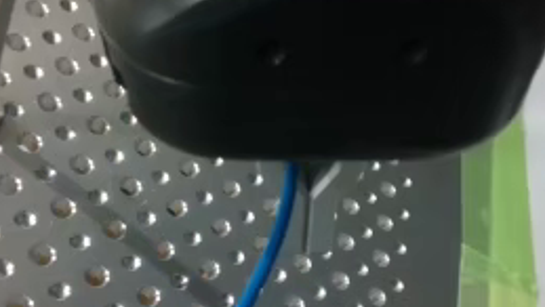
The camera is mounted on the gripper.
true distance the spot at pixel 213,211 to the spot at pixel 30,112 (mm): 81
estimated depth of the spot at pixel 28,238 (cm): 22.1
